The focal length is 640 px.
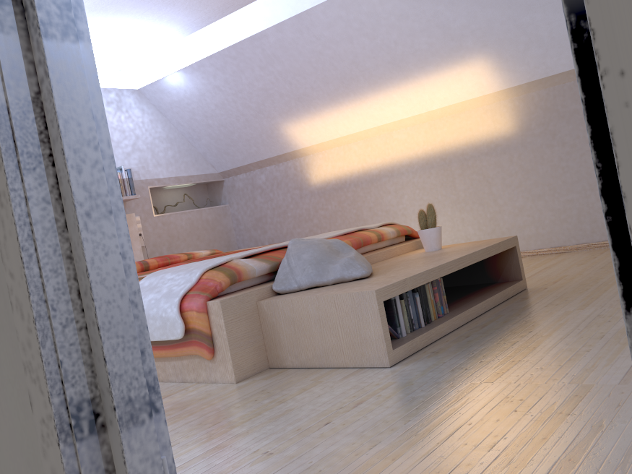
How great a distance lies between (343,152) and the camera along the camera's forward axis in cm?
598

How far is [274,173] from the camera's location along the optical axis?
654 cm

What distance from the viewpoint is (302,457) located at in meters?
1.73

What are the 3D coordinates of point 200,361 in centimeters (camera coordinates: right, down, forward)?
(-51, 55, 284)

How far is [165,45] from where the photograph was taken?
5638mm

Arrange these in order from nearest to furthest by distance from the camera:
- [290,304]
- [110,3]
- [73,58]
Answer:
[73,58] → [290,304] → [110,3]

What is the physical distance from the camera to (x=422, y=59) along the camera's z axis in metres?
4.92

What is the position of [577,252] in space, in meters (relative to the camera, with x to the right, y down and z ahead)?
(1.92, 0.11, 4.73)

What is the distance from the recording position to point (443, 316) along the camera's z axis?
300 cm

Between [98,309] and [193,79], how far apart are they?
16.9ft

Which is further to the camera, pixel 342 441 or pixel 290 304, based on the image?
pixel 290 304

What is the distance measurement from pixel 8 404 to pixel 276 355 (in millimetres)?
1452

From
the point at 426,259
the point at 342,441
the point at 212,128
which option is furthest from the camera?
the point at 212,128

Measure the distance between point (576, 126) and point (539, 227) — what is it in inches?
31.8

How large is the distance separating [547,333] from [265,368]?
47.2 inches

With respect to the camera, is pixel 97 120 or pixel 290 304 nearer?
pixel 97 120

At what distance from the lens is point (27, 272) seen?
103cm

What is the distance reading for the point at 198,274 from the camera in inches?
114

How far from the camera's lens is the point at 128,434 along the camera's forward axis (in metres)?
1.09

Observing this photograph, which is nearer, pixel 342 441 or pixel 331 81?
pixel 342 441

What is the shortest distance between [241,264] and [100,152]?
1924 mm

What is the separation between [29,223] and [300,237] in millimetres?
5424

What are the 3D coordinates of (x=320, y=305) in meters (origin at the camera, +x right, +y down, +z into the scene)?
(0.02, 0.28, 2.65)
